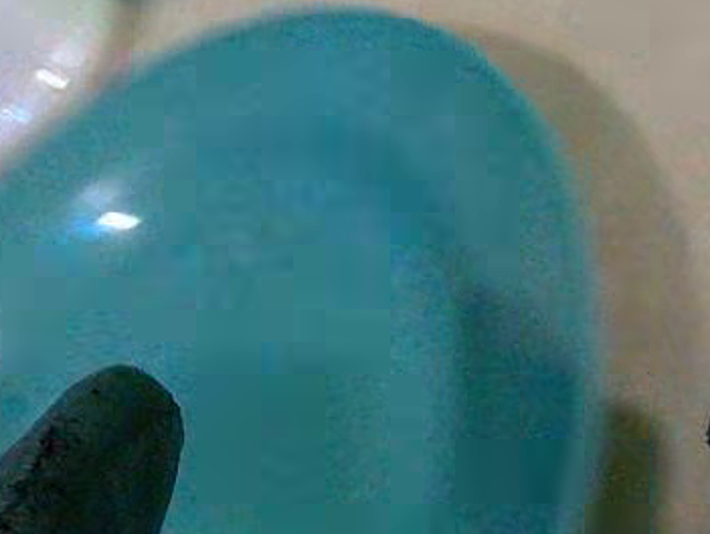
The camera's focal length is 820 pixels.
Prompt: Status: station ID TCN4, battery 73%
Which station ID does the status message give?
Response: TCN4

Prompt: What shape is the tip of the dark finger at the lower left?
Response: Rounded

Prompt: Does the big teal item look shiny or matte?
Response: It looks shiny, with a bright highlight on it.

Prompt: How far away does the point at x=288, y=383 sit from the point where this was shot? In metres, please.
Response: approximately 0.180 metres

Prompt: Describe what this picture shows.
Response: A blurry close-up shows a large teal object on a beige surface, with a dark gripper finger at the lower left and part of a pale object in the top left corner.

